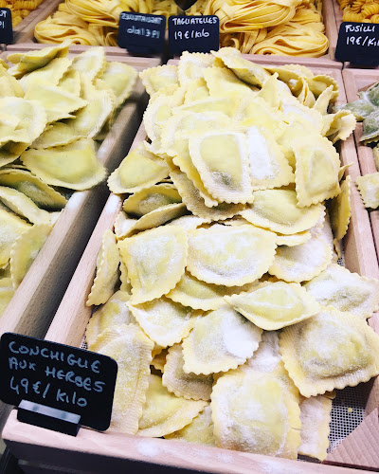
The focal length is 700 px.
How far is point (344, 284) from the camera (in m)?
0.457
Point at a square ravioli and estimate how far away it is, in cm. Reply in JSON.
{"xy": [256, 414], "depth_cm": 39.0}
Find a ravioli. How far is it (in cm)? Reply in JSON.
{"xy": [129, 375], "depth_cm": 41.5}
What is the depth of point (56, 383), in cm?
37.8
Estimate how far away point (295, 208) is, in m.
0.485
